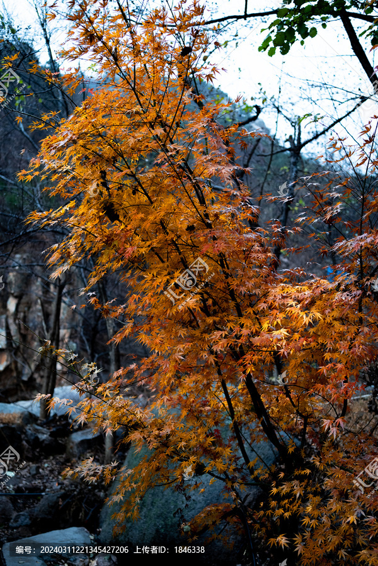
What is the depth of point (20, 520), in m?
5.477
